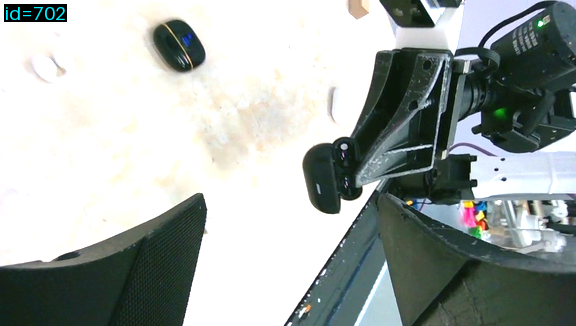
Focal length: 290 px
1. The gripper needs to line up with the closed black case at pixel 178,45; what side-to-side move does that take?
The left/right displacement of the closed black case at pixel 178,45 relative to the tool tip is 0.117 metres to the left.
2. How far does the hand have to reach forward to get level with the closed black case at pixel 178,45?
The forward offset of the closed black case at pixel 178,45 from the gripper's fingertips along the gripper's pointing direction is 0.203 metres.
